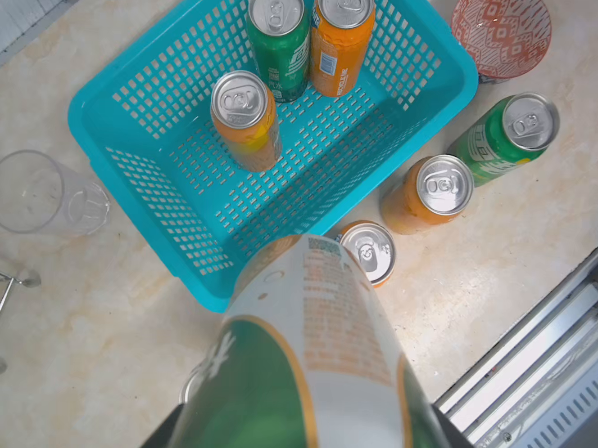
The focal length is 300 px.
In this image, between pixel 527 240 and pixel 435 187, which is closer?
pixel 435 187

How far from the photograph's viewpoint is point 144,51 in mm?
312

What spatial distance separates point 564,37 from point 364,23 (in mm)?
319

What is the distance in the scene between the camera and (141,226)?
29.2cm

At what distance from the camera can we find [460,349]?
0.376m

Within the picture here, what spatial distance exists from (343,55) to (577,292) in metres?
0.397

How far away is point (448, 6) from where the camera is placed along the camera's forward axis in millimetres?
425

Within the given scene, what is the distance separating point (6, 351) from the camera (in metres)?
0.378

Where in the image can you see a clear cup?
(42,194)

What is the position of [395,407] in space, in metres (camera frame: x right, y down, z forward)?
(0.020, 0.036, 0.062)

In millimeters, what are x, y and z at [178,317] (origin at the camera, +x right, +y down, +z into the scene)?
(-155, 114, 381)

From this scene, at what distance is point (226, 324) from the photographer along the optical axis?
0.088m

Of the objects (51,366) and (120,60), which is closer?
(120,60)

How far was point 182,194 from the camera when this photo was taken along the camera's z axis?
1.269ft

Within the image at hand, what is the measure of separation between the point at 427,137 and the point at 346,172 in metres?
0.118

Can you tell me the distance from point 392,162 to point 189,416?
0.902ft

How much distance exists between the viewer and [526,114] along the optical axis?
29.3cm

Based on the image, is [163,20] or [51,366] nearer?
[163,20]
